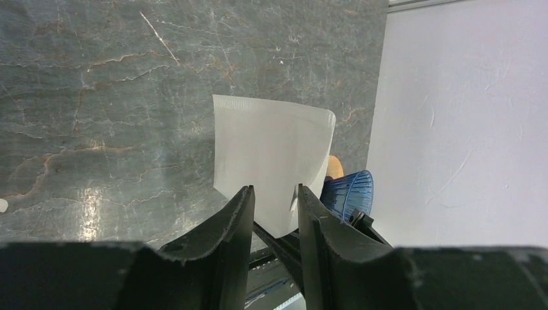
point x=430, y=174 camera range:
0.849 m
point x=419, y=110 to point x=322, y=281 depth separation:
0.806 m
depth at point x=399, y=113:
0.910 m
point x=400, y=163 camera depth:
0.902 m
